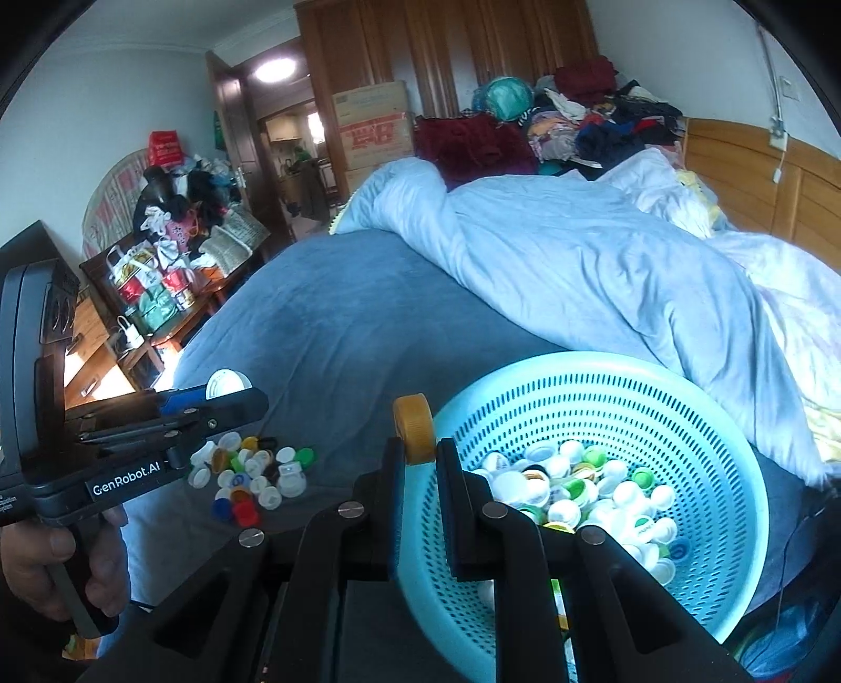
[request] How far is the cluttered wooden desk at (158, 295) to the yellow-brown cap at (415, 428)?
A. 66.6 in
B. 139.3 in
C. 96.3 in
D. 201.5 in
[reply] A. 66.6 in
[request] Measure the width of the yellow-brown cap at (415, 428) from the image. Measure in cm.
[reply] 1.5 cm
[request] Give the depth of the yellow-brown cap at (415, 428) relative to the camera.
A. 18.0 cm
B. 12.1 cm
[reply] B. 12.1 cm
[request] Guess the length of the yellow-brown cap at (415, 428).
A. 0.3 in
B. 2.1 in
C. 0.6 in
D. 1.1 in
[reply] D. 1.1 in
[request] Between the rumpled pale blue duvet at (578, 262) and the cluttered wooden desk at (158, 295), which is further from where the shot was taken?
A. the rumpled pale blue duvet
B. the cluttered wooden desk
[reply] B. the cluttered wooden desk
